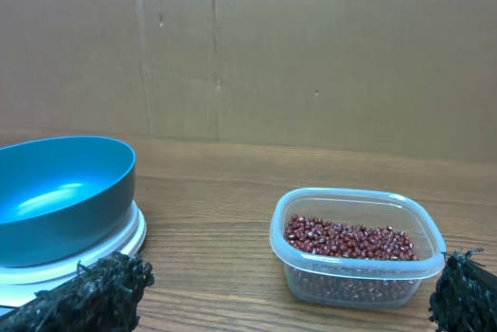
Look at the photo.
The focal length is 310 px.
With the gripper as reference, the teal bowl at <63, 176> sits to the left.
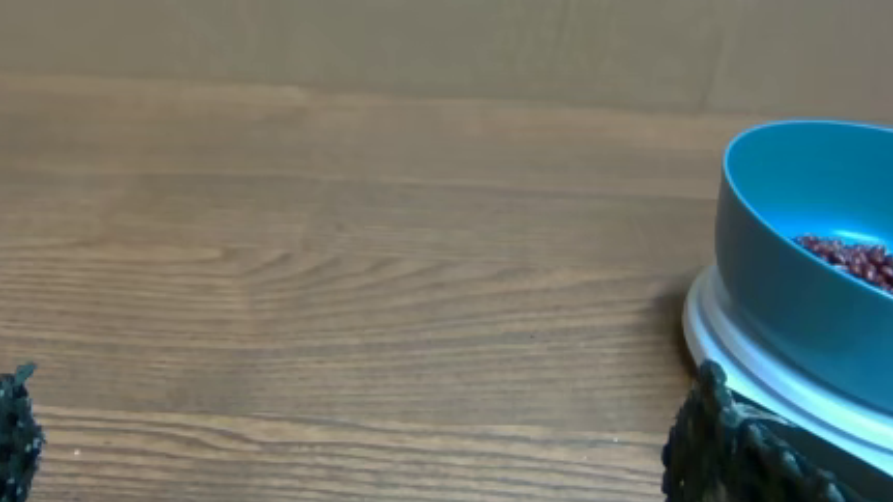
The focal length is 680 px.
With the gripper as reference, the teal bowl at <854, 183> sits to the right.
